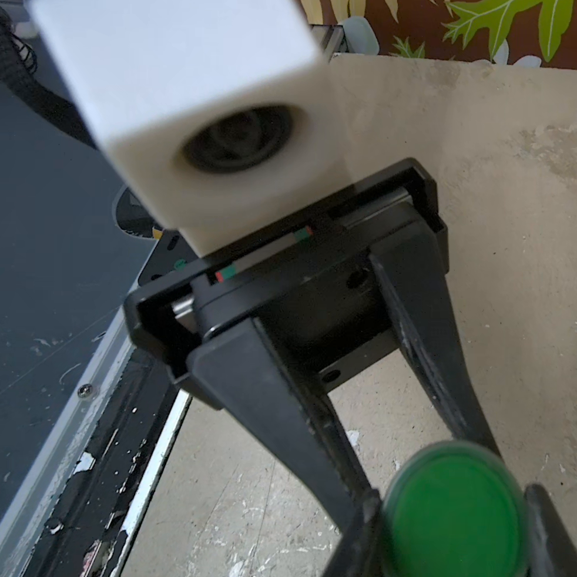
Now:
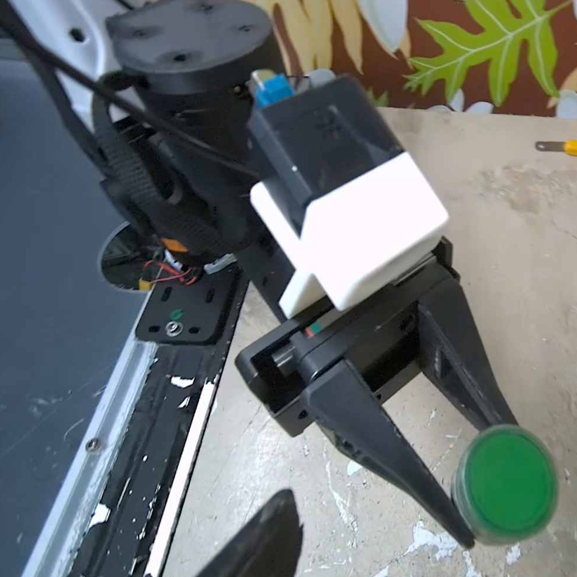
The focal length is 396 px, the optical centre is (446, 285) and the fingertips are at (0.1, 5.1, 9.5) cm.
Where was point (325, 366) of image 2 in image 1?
[223, 325]
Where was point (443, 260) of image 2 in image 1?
[424, 204]
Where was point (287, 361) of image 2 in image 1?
[189, 313]
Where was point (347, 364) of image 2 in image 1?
[254, 324]
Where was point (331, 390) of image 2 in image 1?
[226, 358]
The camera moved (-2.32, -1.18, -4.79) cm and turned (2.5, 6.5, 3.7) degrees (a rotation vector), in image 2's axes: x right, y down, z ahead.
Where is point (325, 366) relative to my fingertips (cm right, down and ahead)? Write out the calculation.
Same point in image 1: (223, 325)
Lens distortion: small
Without the rotation = (223, 325) rotated by (-2.5, -6.5, -3.7) degrees = (162, 363)
Disparity in x = 162 - 325 = -163 px
Pixels from centre = 162 - 446 = -284 px
Depth = (focal length * move right - pixels from centre * move ahead) / disparity = (396 * (-2.32) - (-284) * (-4.79)) / (-163) = (-918.72 - 1360.36) / (-163) = -2279.08 / (-163) = 14.0 cm
Right of the camera ~ -4.3 cm
Down from the camera ~ 2.7 cm
From the fingertips = (right, down, depth) - fingertips = (-4.3, 2.7, 14.0) - (0.1, 5.1, 9.5) = (-4.4, -2.4, 4.5) cm
Would the fingertips close on that exact spot? no
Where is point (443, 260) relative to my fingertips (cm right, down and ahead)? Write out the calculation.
Same point in image 1: (424, 204)
Lens distortion: small
Without the rotation = (424, 204) rotated by (-2.5, -6.5, -3.7) degrees = (374, 224)
Disparity in x = 374 - 443 = -69 px
Pixels from centre = 374 - 446 = -72 px
Depth = (focal length * move right - pixels from centre * move ahead) / disparity = (396 * (-2.32) - (-72) * (-4.79)) / (-69) = (-918.72 - 344.88) / (-69) = -1263.6 / (-69) = 18.3 cm
Right of the camera = (x - centre x) * depth / focal length = (443 - 446) * 18.3 / 396 = -0.1 cm
Down from the camera = (y - centre y) * depth / focal length = (260 - 285) * 18.3 / 396 = -1.2 cm
From the fingertips = (right, down, depth) - fingertips = (-0.1, -1.2, 18.3) - (0.1, 5.1, 9.5) = (-0.2, -6.3, 8.8) cm
Would the fingertips close on that exact spot? no
